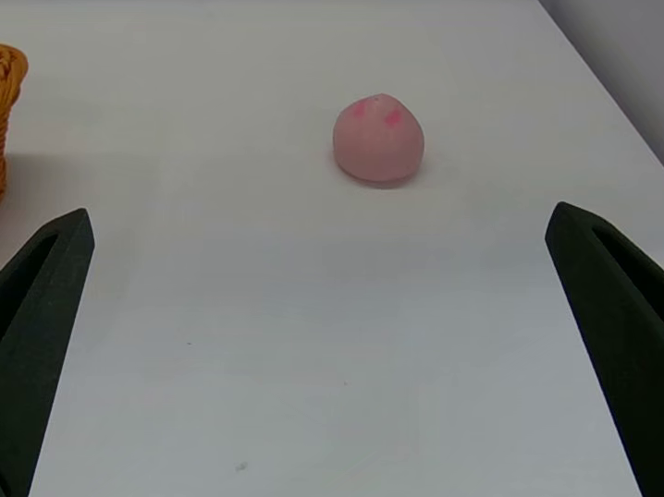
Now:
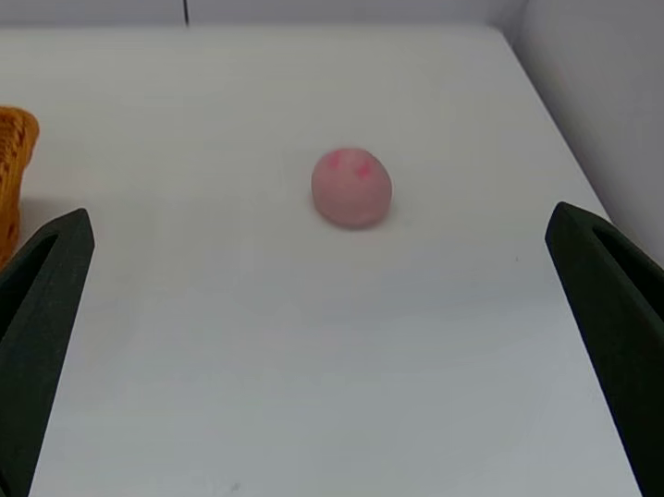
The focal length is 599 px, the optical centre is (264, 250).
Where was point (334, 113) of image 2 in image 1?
[356, 74]
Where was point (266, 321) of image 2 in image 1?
[279, 279]
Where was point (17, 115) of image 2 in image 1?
[3, 51]
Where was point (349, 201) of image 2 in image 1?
[375, 152]
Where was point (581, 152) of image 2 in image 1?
[633, 116]
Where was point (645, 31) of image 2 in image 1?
out of view
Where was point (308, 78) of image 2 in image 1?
[328, 43]
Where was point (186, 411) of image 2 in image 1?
[182, 376]
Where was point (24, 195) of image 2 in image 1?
[11, 147]
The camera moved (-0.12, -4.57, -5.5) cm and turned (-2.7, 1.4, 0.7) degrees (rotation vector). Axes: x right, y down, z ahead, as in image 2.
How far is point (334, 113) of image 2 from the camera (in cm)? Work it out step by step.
Same point in image 1: (356, 74)
Lens distortion: small
Without the rotation = (356, 74) rotated by (2.7, -1.4, -0.7) degrees = (340, 43)
Parallax in y = 43 - 113 = -70 px
Pixels from centre = 43 - 250 = -207 px
Depth = (focal length * move down - pixels from centre * move ahead) / parallax = (599 * (-4.57) - (-207) * (-5.5)) / (-70) = (-2737.43 - 1138.5) / (-70) = -3875.93 / (-70) = 55.4 cm
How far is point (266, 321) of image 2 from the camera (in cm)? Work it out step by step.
Same point in image 1: (279, 279)
Lens distortion: small
Without the rotation = (279, 279) rotated by (2.7, -1.4, -0.7) degrees = (265, 251)
Parallax in y = 251 - 321 = -70 px
Pixels from centre = 251 - 250 = 1 px
Depth = (focal length * move down - pixels from centre * move ahead) / parallax = (599 * (-4.57) - 1 * (-5.5)) / (-70) = (-2737.43 - (-5.5)) / (-70) = -2731.93 / (-70) = 39.0 cm
